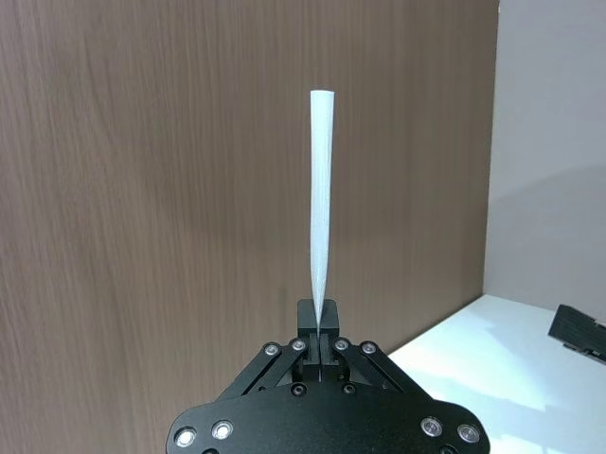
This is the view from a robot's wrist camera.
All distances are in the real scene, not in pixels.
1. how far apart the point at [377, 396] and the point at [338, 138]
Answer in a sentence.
The segment joining the point at [377, 396] and the point at [338, 138] has a length of 32.0 cm.
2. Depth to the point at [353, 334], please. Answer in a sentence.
The point at [353, 334] appears at a camera distance of 46.8 cm.
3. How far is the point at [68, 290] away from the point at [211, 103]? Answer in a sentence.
The distance from the point at [68, 290] to the point at [211, 103] is 17.1 cm.
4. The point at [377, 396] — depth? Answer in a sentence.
In camera coordinates, the point at [377, 396] has a depth of 10.3 cm.
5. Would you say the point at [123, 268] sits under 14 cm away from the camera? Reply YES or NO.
NO
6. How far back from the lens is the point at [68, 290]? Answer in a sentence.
Relative to the camera, the point at [68, 290] sits at a depth of 24.8 cm.
